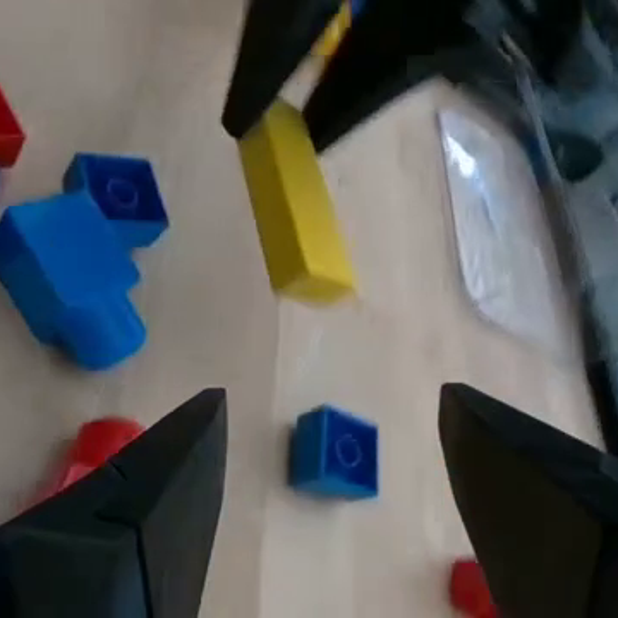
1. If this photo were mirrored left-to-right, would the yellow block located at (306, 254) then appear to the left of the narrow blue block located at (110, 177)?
yes
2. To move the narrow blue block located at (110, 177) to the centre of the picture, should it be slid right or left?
right
